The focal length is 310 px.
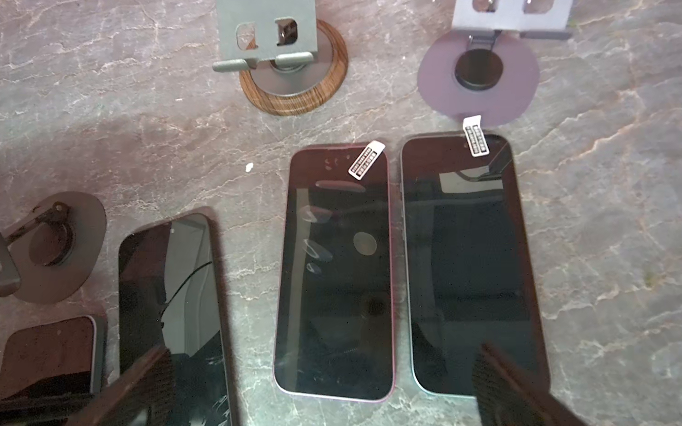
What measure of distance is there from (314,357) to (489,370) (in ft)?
0.39

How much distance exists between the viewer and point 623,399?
0.587ft

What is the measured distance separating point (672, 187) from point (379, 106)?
0.609ft

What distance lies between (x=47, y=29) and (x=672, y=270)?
1.862 ft

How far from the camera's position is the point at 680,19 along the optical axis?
236 mm

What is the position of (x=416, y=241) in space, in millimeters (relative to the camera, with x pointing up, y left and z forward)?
(-16, -46, 201)

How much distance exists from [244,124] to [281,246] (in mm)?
102

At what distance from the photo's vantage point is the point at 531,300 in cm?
18.6

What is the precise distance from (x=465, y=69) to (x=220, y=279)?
0.751ft

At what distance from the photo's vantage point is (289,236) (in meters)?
0.21

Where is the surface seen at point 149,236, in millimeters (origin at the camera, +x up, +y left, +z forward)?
(-15, 140, 219)

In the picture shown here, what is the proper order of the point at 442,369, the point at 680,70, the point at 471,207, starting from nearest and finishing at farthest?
the point at 442,369 < the point at 471,207 < the point at 680,70

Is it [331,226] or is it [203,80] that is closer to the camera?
[331,226]

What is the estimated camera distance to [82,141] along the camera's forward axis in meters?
0.26

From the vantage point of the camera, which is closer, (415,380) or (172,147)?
(415,380)

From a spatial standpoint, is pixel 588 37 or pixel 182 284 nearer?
pixel 182 284

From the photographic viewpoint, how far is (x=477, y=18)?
17.8cm

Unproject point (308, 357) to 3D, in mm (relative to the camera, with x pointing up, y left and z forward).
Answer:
(-79, 20, 190)

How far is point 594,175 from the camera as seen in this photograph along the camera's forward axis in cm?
21.1

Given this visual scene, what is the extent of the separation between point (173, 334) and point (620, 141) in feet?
1.03

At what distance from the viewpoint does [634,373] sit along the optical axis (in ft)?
0.60

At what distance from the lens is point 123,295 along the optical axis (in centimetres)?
21.0

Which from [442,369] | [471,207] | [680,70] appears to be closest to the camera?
[442,369]
